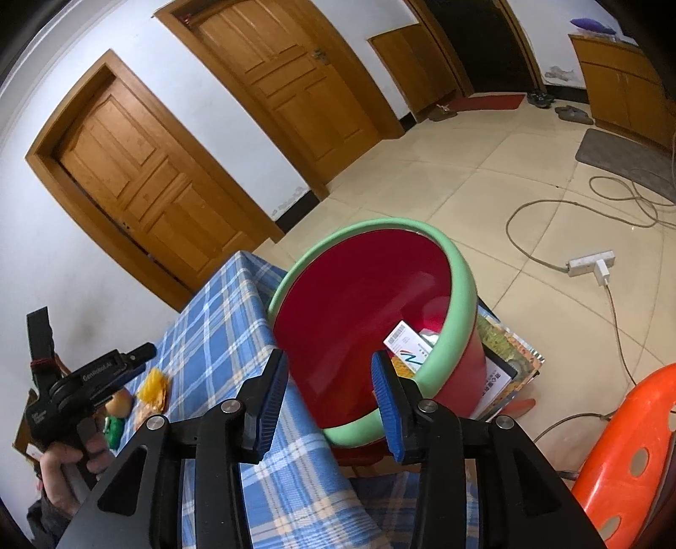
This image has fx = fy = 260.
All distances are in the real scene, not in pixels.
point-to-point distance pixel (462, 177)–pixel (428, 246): 115.3cm
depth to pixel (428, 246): 25.3cm
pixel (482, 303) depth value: 42.6cm
